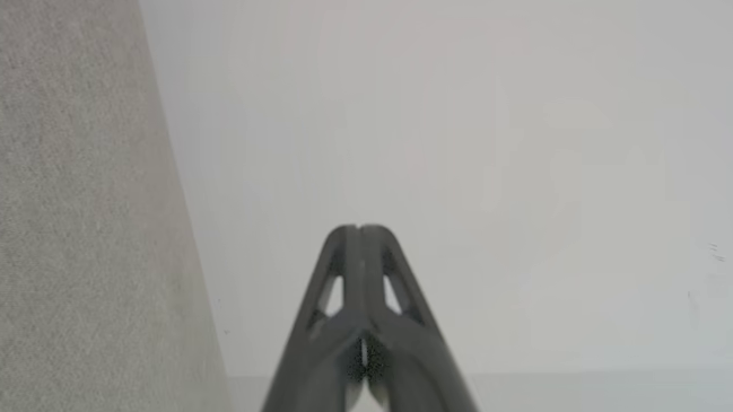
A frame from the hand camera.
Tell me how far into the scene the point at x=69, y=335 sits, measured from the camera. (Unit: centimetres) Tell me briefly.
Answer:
The camera is separated from the point at x=69, y=335 by 25.6 cm.
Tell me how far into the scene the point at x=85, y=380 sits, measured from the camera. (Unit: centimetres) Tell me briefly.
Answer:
The camera is separated from the point at x=85, y=380 by 27.2 cm.
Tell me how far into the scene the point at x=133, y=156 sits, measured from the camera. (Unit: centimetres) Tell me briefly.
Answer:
The camera is separated from the point at x=133, y=156 by 32.8 cm.
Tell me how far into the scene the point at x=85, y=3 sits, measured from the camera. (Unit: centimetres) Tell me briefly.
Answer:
The camera is separated from the point at x=85, y=3 by 27.0 cm.
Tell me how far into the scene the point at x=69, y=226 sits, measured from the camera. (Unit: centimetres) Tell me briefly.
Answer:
The camera is separated from the point at x=69, y=226 by 25.6 cm.
